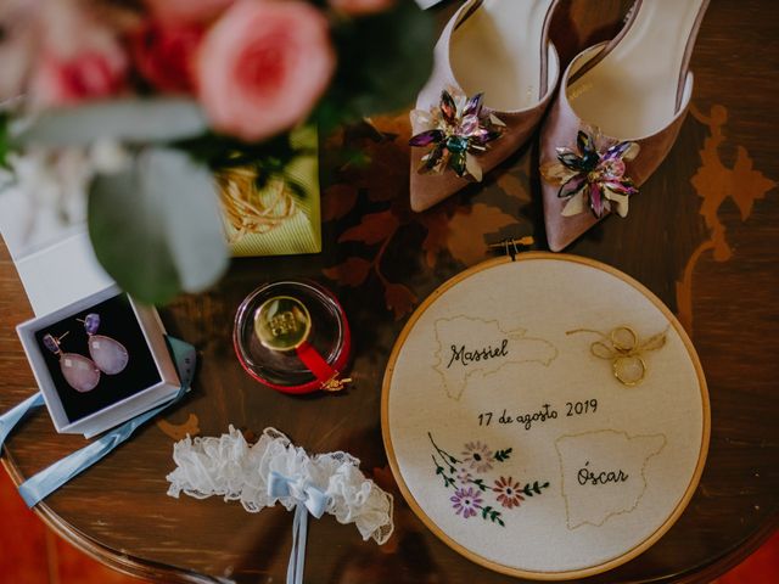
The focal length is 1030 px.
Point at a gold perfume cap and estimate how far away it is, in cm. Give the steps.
Position in the image: (282, 323)
Endpoints: (255, 324), (310, 323)
Size in pixels = sqrt((310 - 255)^2 + (324 - 323)^2) = 55 px
True size: about 3.2 cm
Distance from the camera = focal length * true size / size in pixels = 1030 * 3.2 / 55 = 59.9 cm
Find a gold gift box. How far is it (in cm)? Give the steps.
Position in the image: (275, 205)
Endpoints: (237, 256), (318, 139)
Size in pixels = sqrt((318 - 237)^2 + (256 - 139)^2) = 142 px
True size: about 8.0 cm
Distance from the camera = focal length * true size / size in pixels = 1030 * 8.0 / 142 = 58.0 cm
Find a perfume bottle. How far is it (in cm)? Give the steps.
Position in the image: (293, 337)
Endpoints: (244, 301), (349, 380)
Size in pixels = sqrt((349 - 244)^2 + (380 - 301)^2) = 131 px
True size: about 8.0 cm
Distance from the camera = focal length * true size / size in pixels = 1030 * 8.0 / 131 = 62.9 cm
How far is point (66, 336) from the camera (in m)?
0.625
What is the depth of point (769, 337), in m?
0.643
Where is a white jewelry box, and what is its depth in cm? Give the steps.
Position in the image: (110, 389)
Endpoints: (29, 361), (174, 366)
Size in pixels = sqrt((174 - 29)^2 + (366 - 361)^2) = 145 px
True size: about 8.8 cm
Distance from the camera = focal length * true size / size in pixels = 1030 * 8.8 / 145 = 62.5 cm
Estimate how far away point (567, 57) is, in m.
0.678
